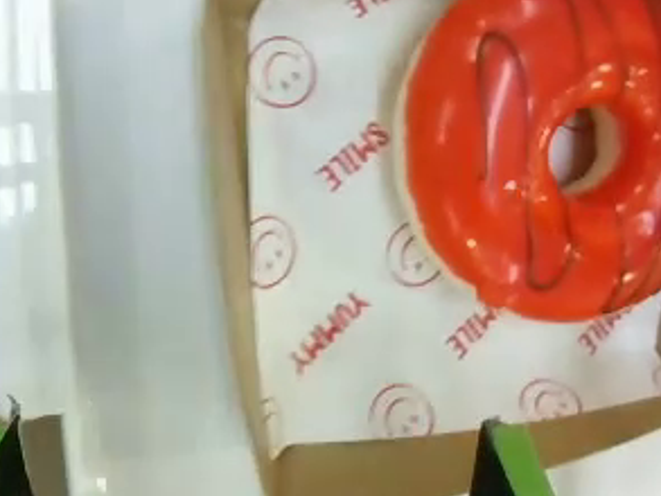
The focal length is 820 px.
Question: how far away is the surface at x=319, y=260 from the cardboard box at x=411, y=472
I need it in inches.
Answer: 2.4

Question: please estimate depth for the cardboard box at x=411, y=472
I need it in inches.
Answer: 8.1

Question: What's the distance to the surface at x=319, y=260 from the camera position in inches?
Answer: 8.1

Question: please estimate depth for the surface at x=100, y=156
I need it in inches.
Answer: 7.3

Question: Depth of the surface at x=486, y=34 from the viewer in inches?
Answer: 7.0

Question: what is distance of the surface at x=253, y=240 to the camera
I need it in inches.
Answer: 7.9

